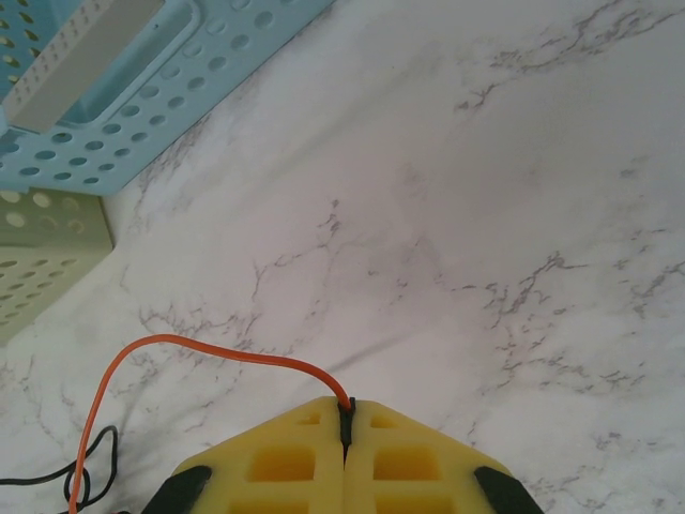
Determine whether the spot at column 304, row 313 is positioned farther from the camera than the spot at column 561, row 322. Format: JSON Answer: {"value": true}
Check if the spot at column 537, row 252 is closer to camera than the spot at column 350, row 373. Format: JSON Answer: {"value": true}
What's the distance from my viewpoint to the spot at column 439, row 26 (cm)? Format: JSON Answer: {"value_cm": 16.9}
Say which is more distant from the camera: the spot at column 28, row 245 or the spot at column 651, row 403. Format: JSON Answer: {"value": "spot at column 28, row 245"}
